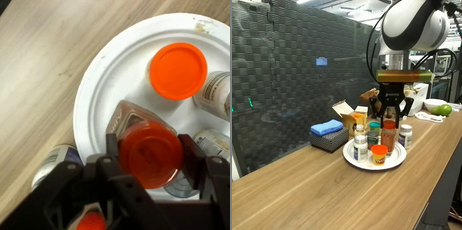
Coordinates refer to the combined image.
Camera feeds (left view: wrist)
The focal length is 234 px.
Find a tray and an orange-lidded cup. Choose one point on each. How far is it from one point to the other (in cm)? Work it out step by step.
Tray: pixel (96, 86), depth ≈ 24.4 cm
Orange-lidded cup: pixel (178, 71), depth ≈ 20.7 cm
Offset across the image ≈ 7.4 cm
Depth offset = 24.4 - 20.7 = 3.7 cm
Straight-line distance = √(offset across the image² + depth offset²) = √(7.4² + 3.7²) = 8.3 cm
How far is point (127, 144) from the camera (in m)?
0.151
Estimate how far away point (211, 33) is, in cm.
23.5
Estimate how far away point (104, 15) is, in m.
0.246
